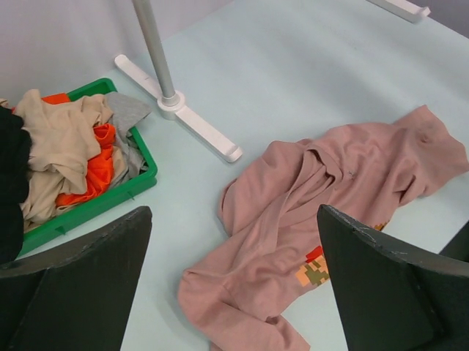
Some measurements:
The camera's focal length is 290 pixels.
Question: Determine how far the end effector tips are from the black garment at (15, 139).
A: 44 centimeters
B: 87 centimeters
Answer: A

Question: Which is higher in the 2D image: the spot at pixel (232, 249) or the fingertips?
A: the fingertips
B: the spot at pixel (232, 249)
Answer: A

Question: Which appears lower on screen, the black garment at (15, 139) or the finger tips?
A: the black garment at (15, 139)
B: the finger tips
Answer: B

